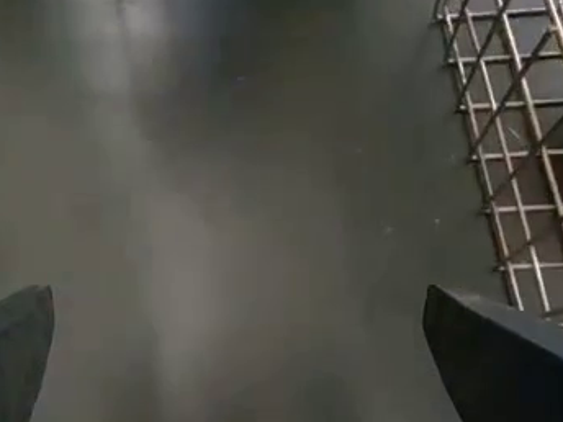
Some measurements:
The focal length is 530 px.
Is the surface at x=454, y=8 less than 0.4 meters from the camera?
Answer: Yes.
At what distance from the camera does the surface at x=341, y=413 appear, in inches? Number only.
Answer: 8.5
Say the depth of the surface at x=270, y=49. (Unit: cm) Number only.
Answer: 27.3
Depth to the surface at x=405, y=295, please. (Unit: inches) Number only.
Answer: 9.3
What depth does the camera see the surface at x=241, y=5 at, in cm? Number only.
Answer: 28.1
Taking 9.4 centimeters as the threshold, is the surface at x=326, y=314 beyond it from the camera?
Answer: Yes.
